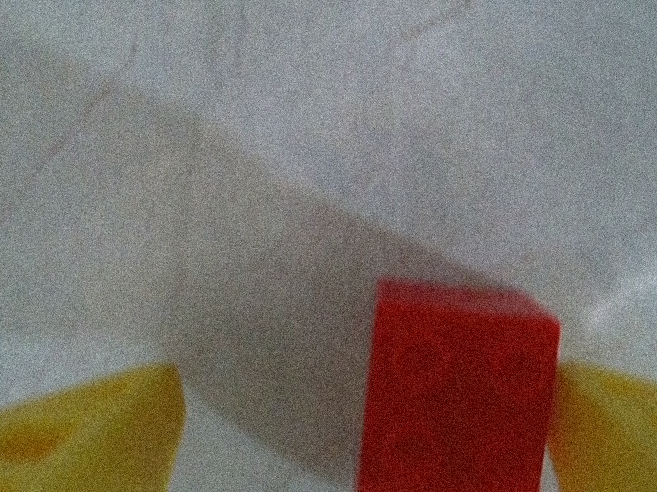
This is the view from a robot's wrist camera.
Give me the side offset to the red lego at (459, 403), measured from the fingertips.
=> 16 mm right
